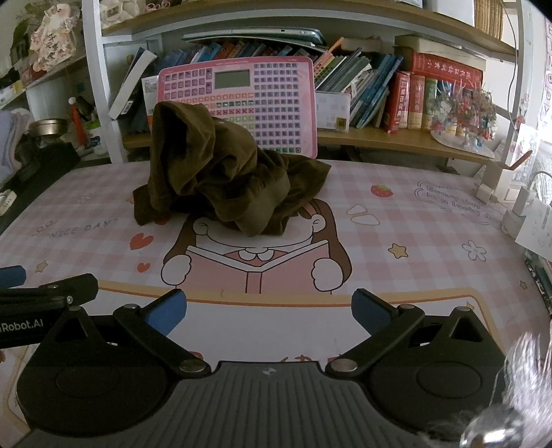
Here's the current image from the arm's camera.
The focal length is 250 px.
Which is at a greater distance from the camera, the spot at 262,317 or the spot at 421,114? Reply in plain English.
It would be the spot at 421,114.
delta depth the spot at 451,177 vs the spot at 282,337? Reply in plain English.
About 22.2 cm further away.
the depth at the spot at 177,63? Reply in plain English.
Close to 45.9 cm.
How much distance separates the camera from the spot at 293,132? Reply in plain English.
Somewhere near 45.2 cm.
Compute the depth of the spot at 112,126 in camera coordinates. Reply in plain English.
It's 47.8 cm away.
